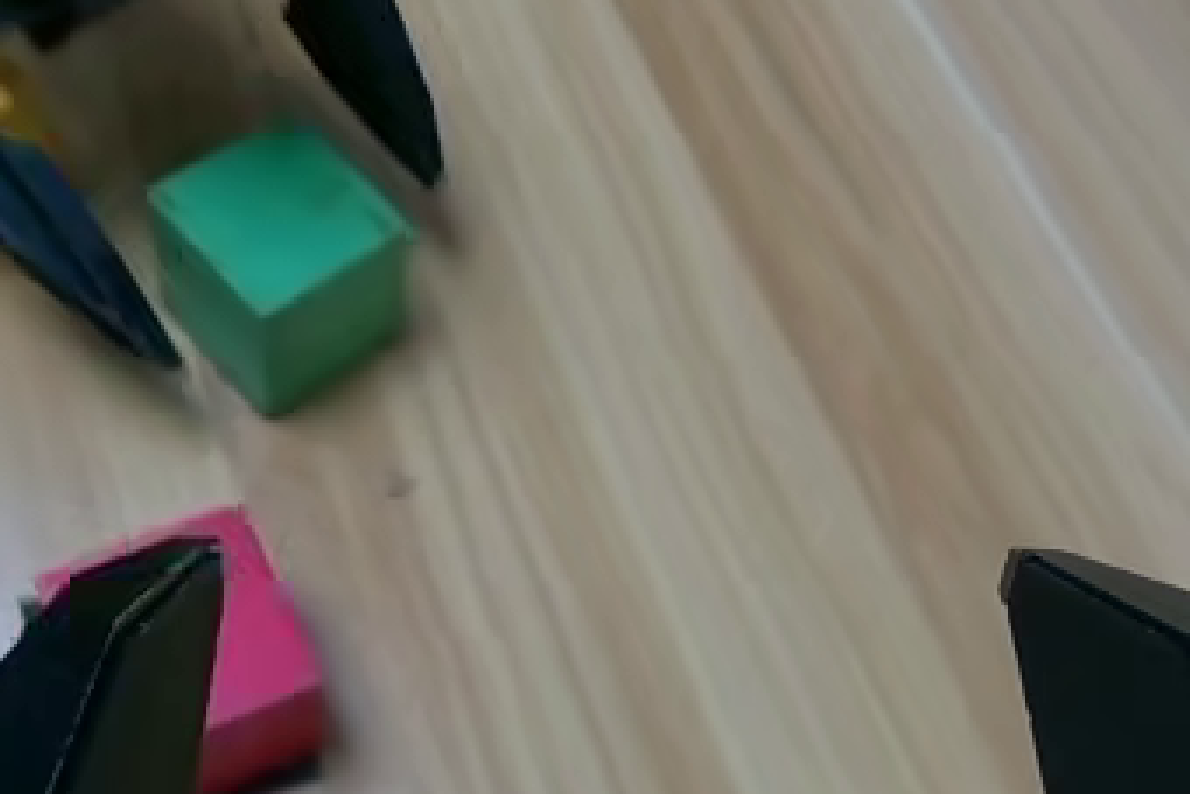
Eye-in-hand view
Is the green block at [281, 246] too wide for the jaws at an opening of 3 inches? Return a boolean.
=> False
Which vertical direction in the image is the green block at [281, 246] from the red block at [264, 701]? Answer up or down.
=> Up
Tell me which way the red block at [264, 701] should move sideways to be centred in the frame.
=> Right
